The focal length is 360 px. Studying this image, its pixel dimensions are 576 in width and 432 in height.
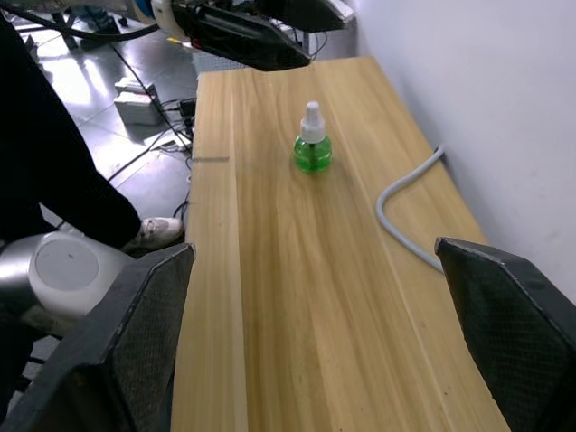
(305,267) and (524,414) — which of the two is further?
(305,267)

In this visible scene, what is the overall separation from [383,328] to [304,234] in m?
0.12

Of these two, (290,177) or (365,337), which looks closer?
(365,337)

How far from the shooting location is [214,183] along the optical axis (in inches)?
16.49

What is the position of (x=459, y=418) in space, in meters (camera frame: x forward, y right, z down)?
(0.247, 0.120, 0.142)

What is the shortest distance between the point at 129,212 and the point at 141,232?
3.44 inches

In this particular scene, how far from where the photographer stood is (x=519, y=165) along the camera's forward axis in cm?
33.3

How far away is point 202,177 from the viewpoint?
0.43 metres

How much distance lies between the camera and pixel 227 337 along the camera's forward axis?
0.29m

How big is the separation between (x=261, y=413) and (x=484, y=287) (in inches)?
8.83

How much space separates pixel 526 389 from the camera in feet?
0.22

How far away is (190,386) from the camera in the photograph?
0.885ft

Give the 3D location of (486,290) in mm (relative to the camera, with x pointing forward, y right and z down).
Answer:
(79, 45, 17)

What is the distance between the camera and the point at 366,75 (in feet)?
1.88

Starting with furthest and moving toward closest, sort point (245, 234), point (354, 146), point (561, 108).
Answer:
point (354, 146) → point (245, 234) → point (561, 108)

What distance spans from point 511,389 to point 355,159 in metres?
0.38

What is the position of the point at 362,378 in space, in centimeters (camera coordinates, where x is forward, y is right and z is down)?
(26.8, 5.6, 12.3)

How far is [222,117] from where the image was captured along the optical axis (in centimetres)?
50.3

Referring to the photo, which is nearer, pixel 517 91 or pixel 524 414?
pixel 524 414

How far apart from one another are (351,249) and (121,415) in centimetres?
30.0

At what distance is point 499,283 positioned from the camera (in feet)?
0.25

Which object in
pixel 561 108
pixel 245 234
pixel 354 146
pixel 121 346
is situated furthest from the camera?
pixel 354 146

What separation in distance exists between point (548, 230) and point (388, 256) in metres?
0.14
